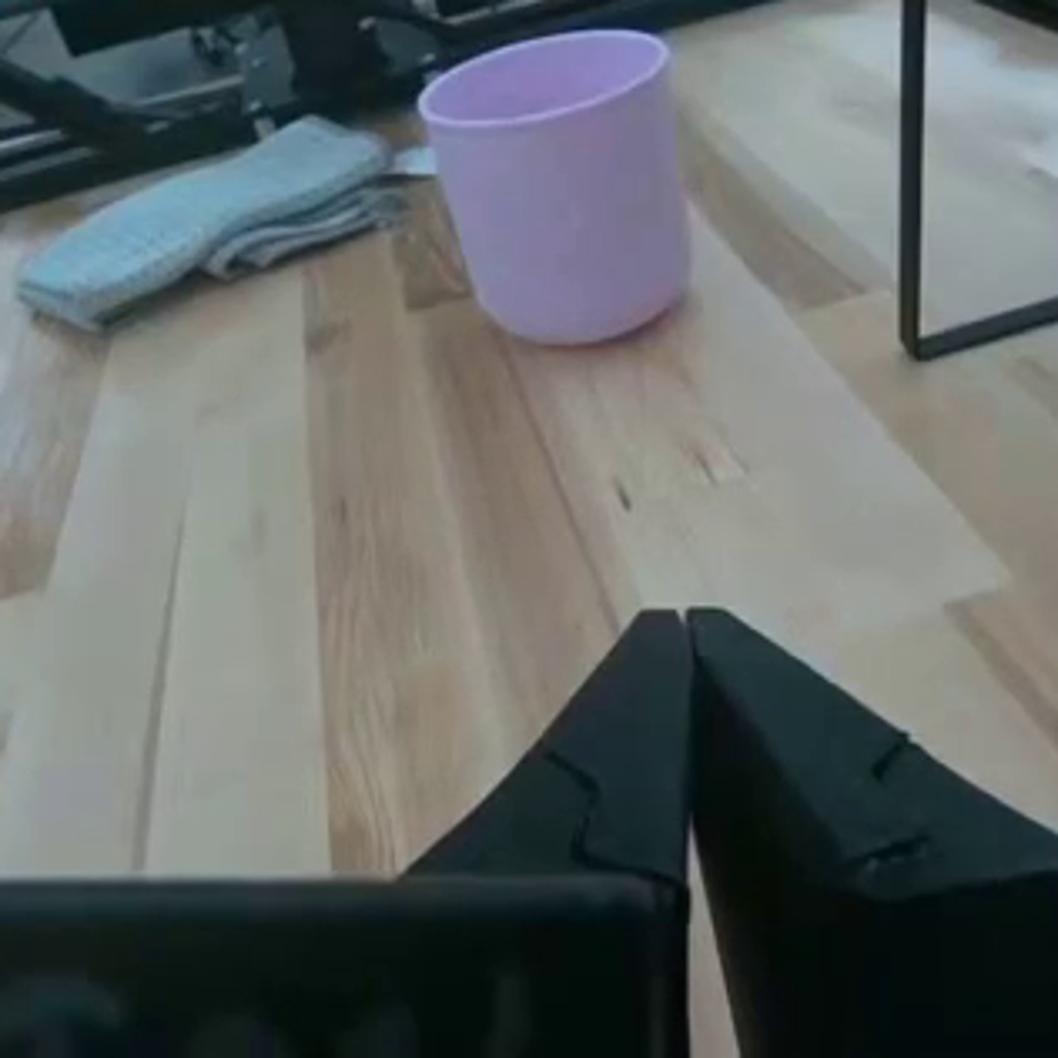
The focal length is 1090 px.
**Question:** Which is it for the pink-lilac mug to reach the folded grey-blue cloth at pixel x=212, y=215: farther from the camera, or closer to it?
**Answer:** farther

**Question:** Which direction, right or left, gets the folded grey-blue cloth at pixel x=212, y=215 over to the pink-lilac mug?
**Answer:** right

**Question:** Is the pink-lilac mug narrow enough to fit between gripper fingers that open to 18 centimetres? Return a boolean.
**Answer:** True

